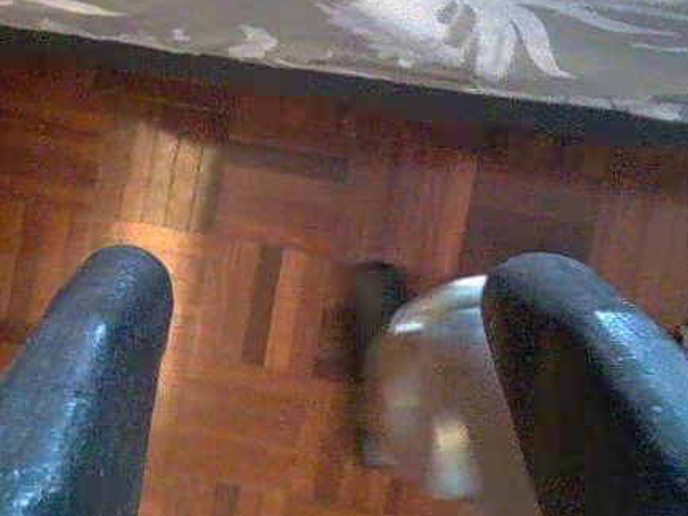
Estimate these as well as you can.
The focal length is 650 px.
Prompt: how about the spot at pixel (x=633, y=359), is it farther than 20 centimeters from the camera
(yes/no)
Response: No

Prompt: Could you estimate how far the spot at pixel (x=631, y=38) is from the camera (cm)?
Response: 33.9

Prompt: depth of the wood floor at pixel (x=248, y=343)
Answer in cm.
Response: 65.7

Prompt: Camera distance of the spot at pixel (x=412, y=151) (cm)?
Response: 64.7

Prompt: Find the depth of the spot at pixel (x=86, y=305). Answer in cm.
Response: 7.6

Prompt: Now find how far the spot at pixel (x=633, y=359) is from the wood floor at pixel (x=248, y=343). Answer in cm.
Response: 60.5

